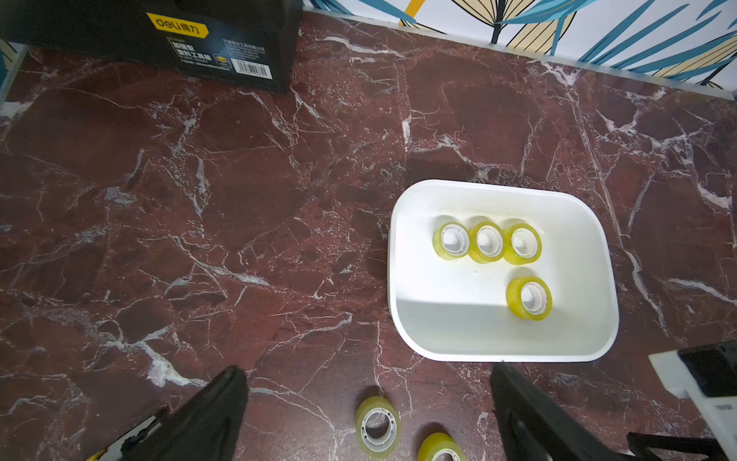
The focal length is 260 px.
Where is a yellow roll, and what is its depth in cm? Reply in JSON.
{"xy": [523, 244], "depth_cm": 32.7}
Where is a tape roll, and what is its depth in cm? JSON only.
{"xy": [382, 444], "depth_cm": 25.6}
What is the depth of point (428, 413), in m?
0.282
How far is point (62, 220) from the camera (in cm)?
26.9
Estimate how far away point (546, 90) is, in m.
0.413
